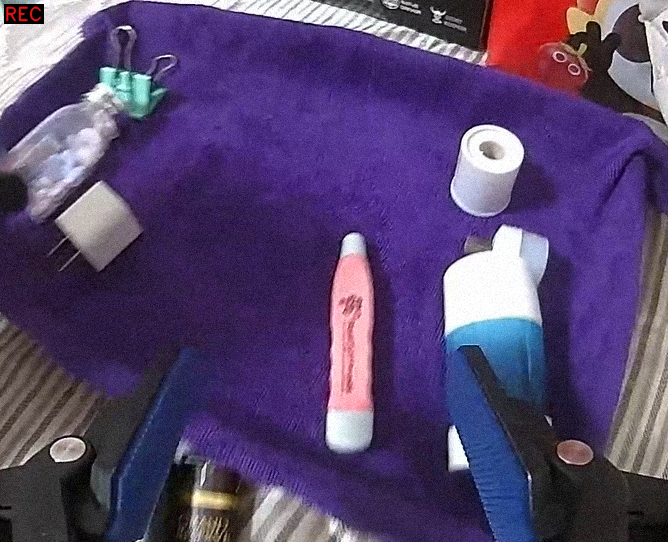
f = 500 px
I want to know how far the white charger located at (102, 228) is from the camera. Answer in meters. 0.202
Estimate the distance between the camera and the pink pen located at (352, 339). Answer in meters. 0.184
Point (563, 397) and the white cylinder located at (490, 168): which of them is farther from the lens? white cylinder located at (490, 168)
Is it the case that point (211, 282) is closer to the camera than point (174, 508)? Nope
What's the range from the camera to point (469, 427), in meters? 0.101
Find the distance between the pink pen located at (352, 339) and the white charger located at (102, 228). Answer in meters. 0.118
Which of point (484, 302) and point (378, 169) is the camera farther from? point (378, 169)
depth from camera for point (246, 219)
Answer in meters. 0.227
